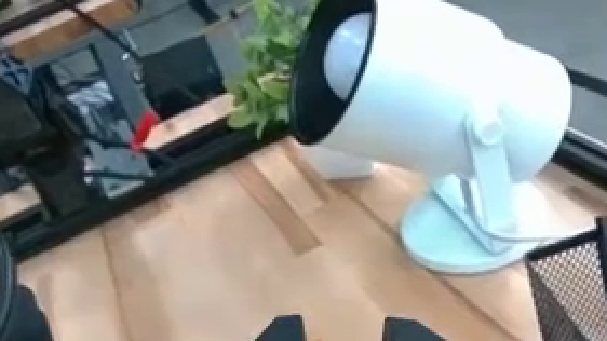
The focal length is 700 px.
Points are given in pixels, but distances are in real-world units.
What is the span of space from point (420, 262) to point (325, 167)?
16.9 cm

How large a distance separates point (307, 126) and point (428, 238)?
124mm

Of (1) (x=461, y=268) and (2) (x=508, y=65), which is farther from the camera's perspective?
(1) (x=461, y=268)

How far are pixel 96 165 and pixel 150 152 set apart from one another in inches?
2.25

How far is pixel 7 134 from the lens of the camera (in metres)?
0.618

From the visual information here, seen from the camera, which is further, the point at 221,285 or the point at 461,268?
the point at 221,285

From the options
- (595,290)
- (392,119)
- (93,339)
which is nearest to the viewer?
(595,290)

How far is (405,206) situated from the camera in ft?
1.846

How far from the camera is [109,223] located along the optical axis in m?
0.694

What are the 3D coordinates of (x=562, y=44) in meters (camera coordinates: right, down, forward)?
(0.959, -0.462, 2.666)

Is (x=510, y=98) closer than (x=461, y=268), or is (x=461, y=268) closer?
(x=510, y=98)

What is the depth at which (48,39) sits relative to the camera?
1624 millimetres

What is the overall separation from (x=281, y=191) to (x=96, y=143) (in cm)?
22.4

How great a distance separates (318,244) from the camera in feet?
1.812

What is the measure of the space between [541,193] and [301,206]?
200mm

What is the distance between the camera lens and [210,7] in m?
4.510

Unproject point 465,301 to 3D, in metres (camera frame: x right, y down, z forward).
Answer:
(0.104, 0.085, 0.450)

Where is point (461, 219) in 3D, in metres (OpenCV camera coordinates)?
(0.111, 0.035, 0.497)

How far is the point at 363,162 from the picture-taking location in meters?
0.611

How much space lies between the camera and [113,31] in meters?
1.687

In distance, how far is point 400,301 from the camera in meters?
0.468

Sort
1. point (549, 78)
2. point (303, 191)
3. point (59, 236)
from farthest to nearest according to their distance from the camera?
point (59, 236) > point (303, 191) > point (549, 78)

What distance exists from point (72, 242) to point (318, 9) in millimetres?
366
